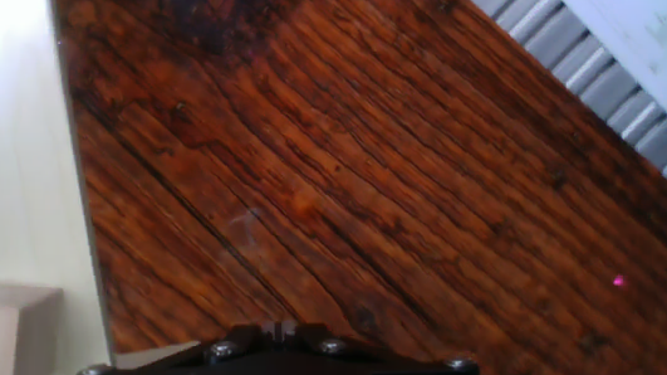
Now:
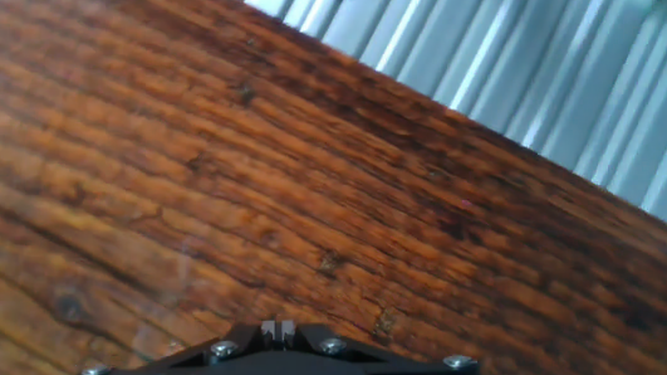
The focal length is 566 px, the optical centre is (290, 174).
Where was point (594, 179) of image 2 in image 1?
out of view
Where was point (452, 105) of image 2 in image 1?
out of view
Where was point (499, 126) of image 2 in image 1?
out of view
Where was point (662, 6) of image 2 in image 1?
out of view
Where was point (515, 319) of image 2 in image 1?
out of view
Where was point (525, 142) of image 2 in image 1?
out of view
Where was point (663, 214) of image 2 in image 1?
out of view
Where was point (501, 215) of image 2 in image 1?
out of view
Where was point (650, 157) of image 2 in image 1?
out of view
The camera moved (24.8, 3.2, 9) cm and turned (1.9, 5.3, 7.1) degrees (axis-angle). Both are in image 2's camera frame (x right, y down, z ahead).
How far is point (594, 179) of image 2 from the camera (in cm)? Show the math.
Same point in image 1: out of view, so can't triangulate
Depth ≈ 55.9 cm
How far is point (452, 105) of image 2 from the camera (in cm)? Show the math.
Same point in image 1: out of view, so can't triangulate
Depth ≈ 54.6 cm
